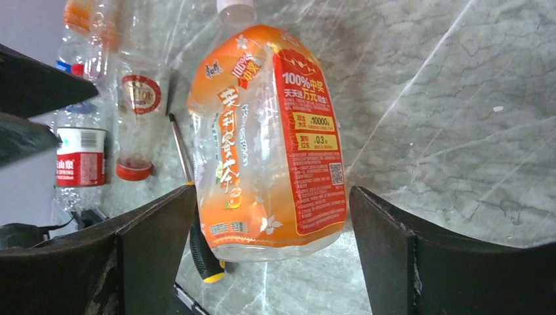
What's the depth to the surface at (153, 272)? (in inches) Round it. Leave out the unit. 4
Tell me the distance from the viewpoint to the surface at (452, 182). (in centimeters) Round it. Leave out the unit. 17
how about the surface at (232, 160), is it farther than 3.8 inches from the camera yes
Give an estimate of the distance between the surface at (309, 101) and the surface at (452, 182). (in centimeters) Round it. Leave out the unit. 10
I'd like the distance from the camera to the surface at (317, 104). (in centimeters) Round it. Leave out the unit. 17
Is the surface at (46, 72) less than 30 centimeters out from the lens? yes
